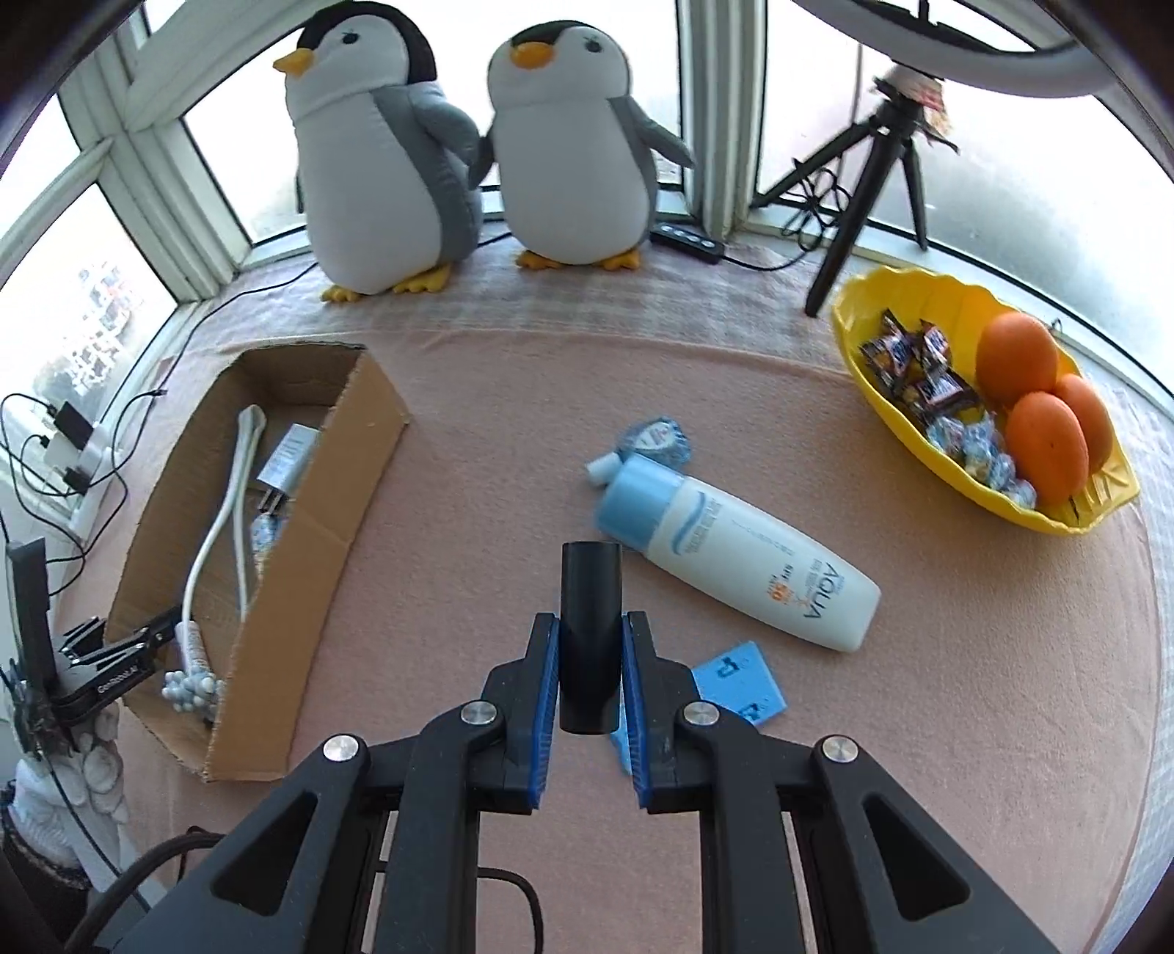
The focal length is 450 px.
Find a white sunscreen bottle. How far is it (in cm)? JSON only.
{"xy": [742, 558], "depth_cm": 19.1}
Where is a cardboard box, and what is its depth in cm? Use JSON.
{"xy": [316, 529], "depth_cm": 20.5}
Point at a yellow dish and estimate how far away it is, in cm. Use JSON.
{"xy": [875, 306], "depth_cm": 24.4}
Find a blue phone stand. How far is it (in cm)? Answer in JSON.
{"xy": [734, 679], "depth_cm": 18.7}
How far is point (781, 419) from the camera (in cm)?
25.1
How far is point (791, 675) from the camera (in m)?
0.189
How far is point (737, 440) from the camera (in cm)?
24.8
